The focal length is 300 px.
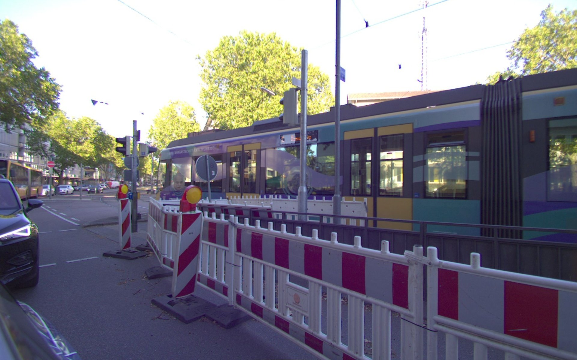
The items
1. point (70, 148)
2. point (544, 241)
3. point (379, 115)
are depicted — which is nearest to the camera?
point (544, 241)

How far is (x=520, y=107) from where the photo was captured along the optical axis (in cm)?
479

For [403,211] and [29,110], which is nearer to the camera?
[403,211]

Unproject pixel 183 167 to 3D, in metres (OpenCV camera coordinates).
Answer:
(-3.74, -0.42, 11.17)

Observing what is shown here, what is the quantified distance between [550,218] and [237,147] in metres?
7.35

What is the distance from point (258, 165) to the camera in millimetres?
8595

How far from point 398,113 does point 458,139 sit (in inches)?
48.3

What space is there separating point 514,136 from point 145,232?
9317 millimetres

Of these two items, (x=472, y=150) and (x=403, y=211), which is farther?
(x=403, y=211)

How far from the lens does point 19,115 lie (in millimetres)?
34940

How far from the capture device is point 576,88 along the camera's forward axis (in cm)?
441

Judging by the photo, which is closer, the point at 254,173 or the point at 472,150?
the point at 472,150

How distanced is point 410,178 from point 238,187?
244 inches

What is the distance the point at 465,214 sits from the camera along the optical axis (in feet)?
17.3

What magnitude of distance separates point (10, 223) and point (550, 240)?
297 inches

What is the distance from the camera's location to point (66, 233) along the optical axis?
901 centimetres

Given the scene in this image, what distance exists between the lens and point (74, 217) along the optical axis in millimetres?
13651

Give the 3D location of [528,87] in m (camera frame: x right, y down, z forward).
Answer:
(4.01, -1.46, 4.91)

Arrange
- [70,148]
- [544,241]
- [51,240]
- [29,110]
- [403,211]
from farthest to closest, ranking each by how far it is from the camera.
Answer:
[70,148] > [29,110] > [51,240] > [403,211] > [544,241]

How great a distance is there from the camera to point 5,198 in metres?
4.63

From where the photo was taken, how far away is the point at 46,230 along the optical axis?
9777 millimetres

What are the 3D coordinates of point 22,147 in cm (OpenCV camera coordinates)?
(-5587, -663, 6403)

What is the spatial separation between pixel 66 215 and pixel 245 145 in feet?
36.9
